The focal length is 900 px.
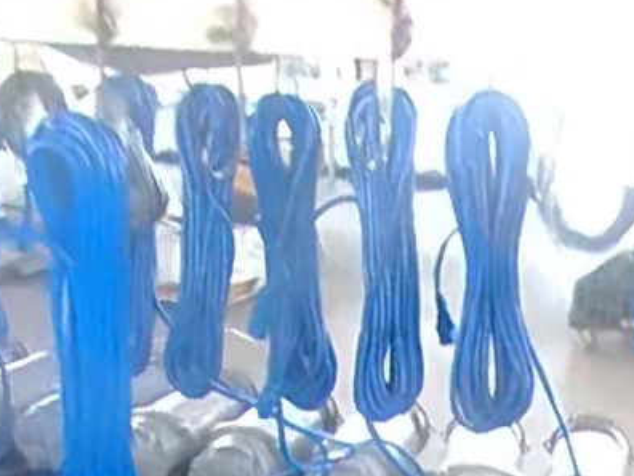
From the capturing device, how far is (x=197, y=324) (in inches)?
39.33

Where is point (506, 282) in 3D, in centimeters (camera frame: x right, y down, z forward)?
(19.2, 4.5, 90.5)

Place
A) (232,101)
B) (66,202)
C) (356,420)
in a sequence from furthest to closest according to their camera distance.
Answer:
(356,420) > (232,101) > (66,202)

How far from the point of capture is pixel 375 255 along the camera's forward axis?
3.094 ft

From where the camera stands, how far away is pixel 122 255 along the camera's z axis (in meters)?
0.85

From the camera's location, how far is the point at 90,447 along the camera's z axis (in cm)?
73.0

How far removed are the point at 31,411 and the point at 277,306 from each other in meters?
0.53

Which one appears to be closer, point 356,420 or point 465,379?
point 465,379

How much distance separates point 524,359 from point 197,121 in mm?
434

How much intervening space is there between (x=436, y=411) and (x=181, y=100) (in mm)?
687

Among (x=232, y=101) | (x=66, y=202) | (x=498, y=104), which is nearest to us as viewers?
(x=66, y=202)

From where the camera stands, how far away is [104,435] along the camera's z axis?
726mm

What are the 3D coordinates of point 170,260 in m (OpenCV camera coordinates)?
(-0.178, 0.028, 1.120)

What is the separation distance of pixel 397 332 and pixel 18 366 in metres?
0.79

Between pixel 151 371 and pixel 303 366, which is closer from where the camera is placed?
pixel 303 366

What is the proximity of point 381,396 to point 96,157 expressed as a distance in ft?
1.42

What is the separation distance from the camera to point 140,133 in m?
0.97

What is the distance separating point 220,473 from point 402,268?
46.7cm

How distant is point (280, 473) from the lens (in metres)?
1.18

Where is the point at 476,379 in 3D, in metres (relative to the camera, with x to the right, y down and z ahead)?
(0.165, 0.146, 0.925)

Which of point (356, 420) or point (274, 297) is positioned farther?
point (356, 420)

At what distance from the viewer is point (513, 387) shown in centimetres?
92.6

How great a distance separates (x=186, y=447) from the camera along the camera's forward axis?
123.7 centimetres
